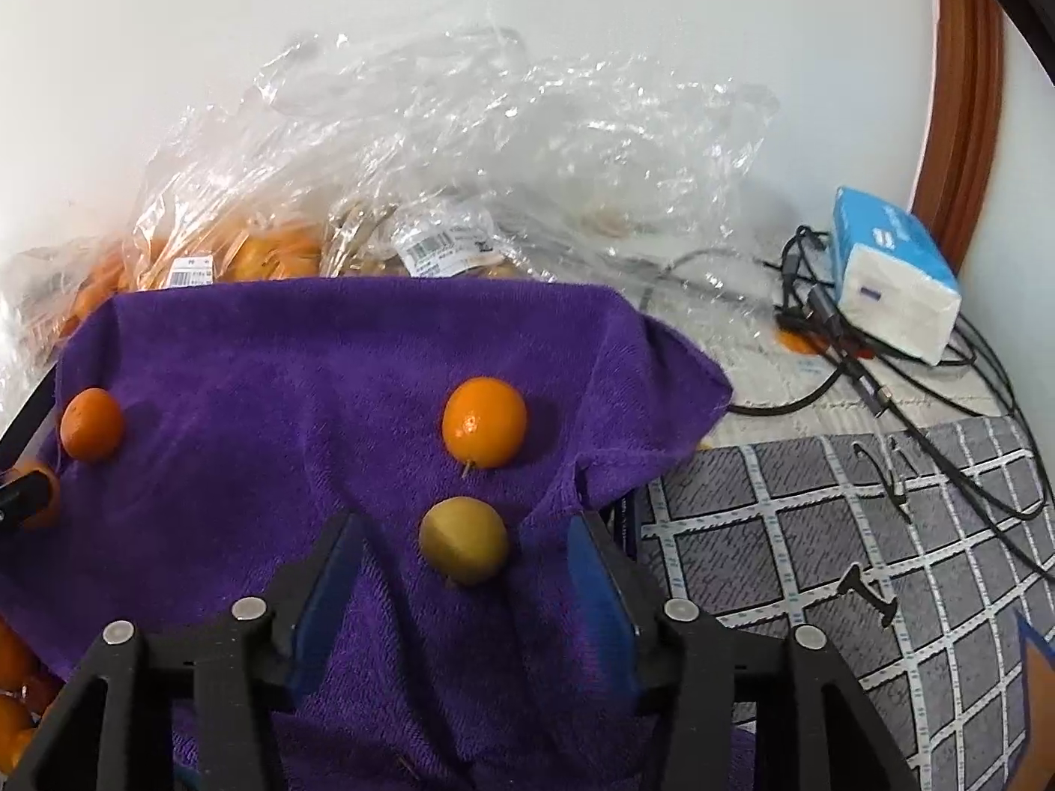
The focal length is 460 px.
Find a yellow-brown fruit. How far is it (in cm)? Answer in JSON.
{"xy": [464, 541], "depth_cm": 13.0}
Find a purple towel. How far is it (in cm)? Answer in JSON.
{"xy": [306, 372], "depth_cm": 21.6}
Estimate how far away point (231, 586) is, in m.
0.144
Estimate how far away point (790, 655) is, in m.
0.055
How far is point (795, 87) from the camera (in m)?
0.223
